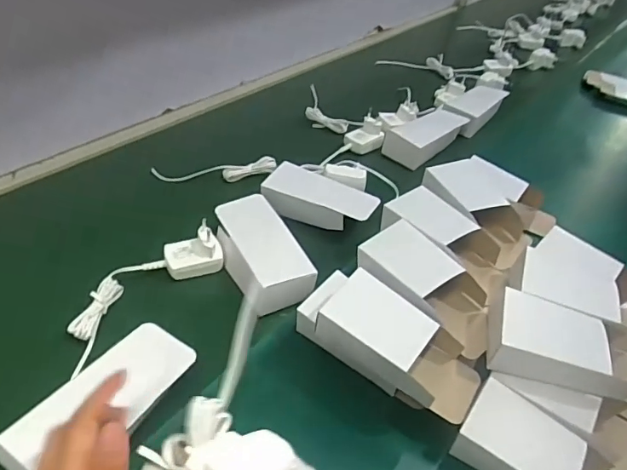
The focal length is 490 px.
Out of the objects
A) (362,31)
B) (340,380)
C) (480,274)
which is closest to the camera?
(340,380)

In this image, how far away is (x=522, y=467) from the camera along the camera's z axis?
1.243ft

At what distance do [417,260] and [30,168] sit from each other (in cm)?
53.8

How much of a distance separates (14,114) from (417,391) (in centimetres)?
66.2

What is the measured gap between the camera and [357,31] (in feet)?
4.07

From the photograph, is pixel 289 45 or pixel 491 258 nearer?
pixel 491 258

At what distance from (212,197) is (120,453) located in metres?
0.45

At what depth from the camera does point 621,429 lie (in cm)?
46.0

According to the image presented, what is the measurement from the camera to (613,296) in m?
0.47

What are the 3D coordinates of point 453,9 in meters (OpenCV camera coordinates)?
(0.437, -0.702, 1.538)

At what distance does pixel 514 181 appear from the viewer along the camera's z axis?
67.6 cm

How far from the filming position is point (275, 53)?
1251 mm

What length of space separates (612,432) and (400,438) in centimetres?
20.3

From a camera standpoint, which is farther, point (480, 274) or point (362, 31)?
point (362, 31)

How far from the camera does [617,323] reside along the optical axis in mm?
438

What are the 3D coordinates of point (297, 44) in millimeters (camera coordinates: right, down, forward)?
(-40, -482, 1251)

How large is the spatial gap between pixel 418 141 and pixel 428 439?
0.47 meters

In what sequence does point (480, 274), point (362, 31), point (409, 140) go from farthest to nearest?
point (362, 31)
point (409, 140)
point (480, 274)

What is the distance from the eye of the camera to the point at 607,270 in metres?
0.56

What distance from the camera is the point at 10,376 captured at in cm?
50.3

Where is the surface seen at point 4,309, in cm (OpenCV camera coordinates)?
(-32.3, 7.8, 51.6)

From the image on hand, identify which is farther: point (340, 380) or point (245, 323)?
point (340, 380)

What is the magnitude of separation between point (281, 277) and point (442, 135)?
1.299 ft
